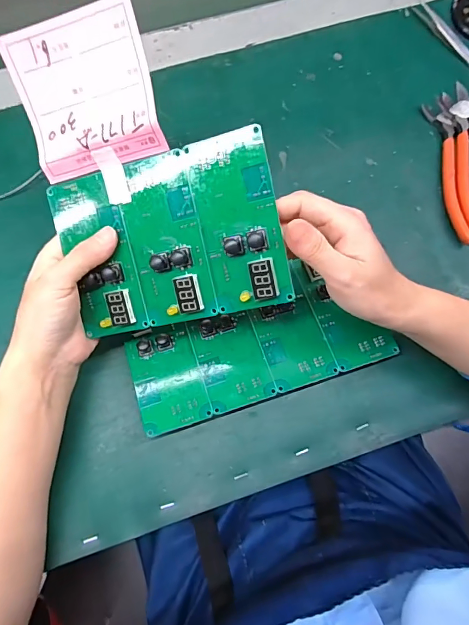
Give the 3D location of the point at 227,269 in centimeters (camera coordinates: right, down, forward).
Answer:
(-0.5, -2.7, 26.0)

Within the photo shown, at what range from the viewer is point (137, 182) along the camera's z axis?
0.867 ft

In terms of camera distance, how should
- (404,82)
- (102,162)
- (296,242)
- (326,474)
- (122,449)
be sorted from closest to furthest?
(296,242) < (102,162) < (122,449) < (404,82) < (326,474)

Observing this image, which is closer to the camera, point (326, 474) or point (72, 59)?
point (72, 59)

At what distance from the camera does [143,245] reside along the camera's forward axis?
272 millimetres

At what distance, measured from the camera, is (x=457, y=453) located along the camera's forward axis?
1.039 metres

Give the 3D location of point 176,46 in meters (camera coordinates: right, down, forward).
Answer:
(-0.057, -0.264, 0.410)

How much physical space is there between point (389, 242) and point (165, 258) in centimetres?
21.5

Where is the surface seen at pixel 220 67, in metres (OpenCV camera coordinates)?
(-0.013, -0.238, 0.400)

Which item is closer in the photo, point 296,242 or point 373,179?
point 296,242

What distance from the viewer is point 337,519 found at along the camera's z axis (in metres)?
0.394

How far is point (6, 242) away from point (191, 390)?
0.678 feet

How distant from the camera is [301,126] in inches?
15.43

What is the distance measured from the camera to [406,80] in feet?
1.347

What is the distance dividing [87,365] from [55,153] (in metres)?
0.155

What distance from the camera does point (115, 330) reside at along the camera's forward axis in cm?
28.4

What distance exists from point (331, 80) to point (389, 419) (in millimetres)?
322

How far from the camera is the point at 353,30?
42.2cm

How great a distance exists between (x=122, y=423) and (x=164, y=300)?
10.8cm

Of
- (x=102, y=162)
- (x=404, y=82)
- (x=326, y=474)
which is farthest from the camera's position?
(x=326, y=474)

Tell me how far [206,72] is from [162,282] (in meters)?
0.246

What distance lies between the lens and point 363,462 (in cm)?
48.3

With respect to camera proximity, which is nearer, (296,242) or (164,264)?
(296,242)
